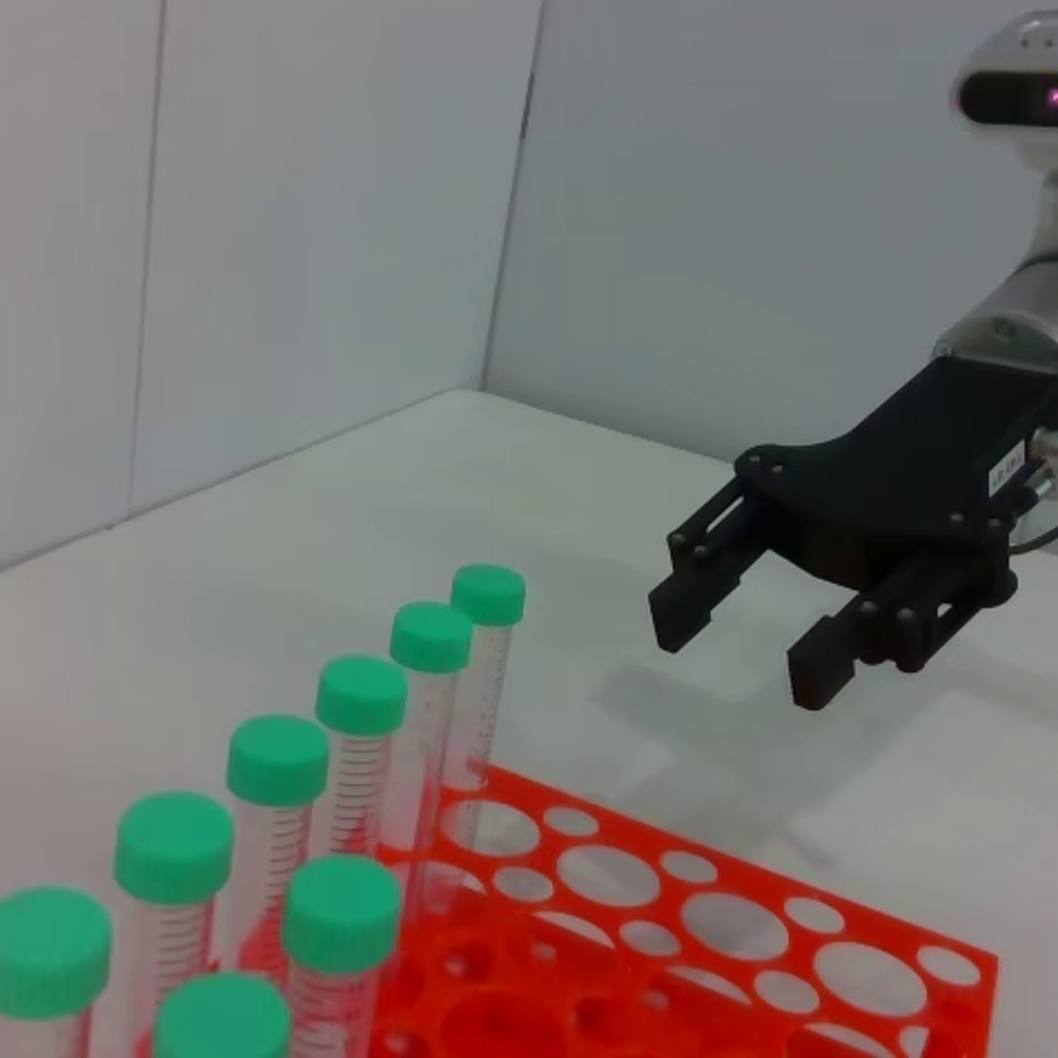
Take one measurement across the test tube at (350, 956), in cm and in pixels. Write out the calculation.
Physical size ~ 1.7 cm
Endpoints: (290, 956), (388, 956)
Apparent size = 388 - 290 = 98 px
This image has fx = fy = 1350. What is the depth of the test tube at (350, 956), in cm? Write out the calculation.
Depth = focal length * physical size / apparent size = 1350 * 1.7 / 98 = 23.4 cm
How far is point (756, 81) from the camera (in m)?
0.849
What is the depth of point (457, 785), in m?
0.373
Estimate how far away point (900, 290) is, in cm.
85.2
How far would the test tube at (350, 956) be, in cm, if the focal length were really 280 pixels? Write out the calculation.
Depth = focal length * physical size / apparent size = 280 * 1.7 / 98 = 4.9 cm
